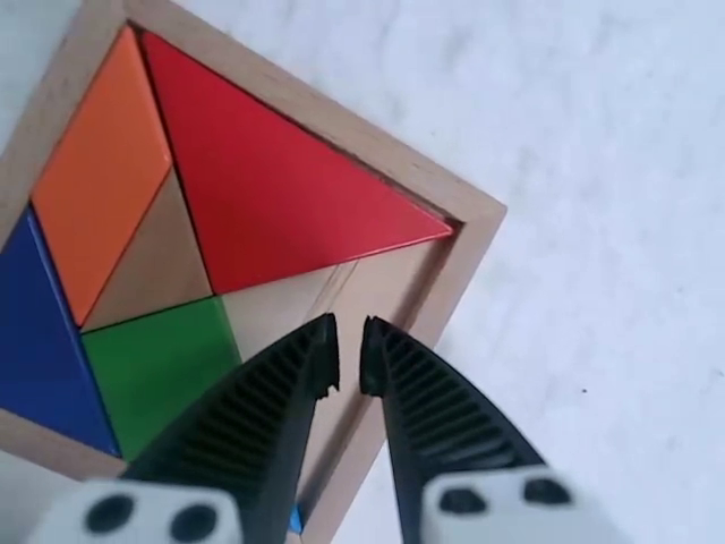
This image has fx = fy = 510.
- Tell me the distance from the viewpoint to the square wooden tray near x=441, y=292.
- Approx. 15.3 cm
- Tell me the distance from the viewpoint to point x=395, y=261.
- Approx. 15.5 cm
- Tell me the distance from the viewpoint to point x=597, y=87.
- Approx. 16.3 cm
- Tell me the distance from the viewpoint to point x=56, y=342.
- Approx. 13.9 cm
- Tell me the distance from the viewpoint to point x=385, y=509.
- Approx. 16.0 cm
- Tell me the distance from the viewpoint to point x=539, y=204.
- Approx. 16.2 cm
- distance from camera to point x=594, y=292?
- Approx. 16.6 cm
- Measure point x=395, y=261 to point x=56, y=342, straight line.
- Approx. 9.7 cm
